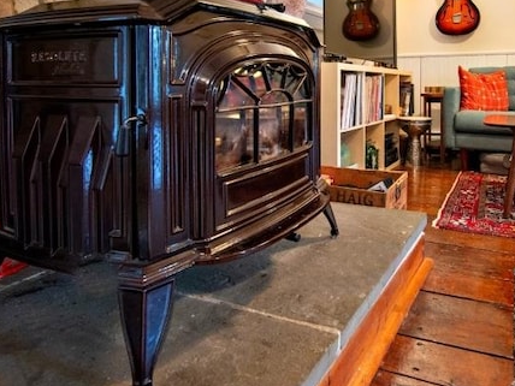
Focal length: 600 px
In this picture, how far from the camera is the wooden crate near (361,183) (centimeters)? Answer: around 246.6 centimeters
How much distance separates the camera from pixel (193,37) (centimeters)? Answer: around 122.7 centimeters
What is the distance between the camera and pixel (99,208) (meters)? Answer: around 1.206 meters
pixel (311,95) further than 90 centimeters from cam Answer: yes
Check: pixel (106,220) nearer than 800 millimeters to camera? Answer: no
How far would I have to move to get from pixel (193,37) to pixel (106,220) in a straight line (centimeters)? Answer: around 40.8 centimeters
